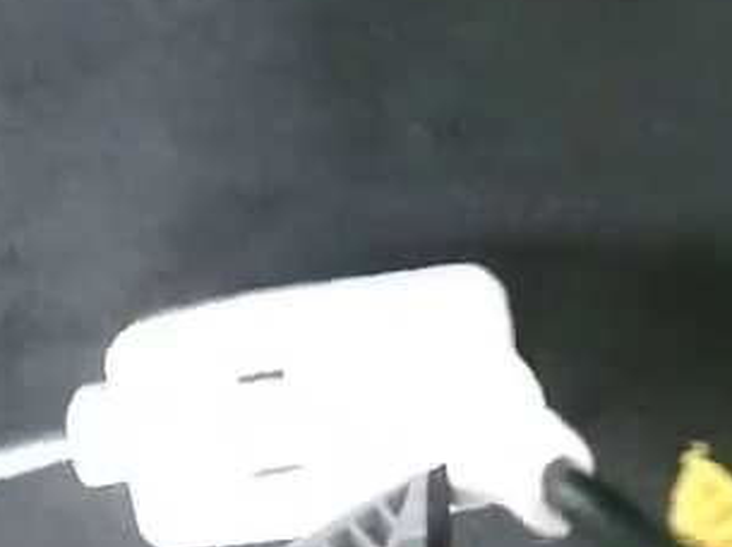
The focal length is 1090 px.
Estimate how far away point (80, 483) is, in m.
0.166
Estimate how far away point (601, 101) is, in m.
0.149
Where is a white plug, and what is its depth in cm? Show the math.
Location: (253, 413)
Edges: (67, 416), (542, 398)
Span in pixels = sqrt((542 - 67)^2 + (416 - 398)^2) = 475 px
True span ≈ 6.0 cm
Depth = focal length * true span / span in pixels = 1090 * 6.0 / 475 = 13.8 cm
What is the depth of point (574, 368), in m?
0.156
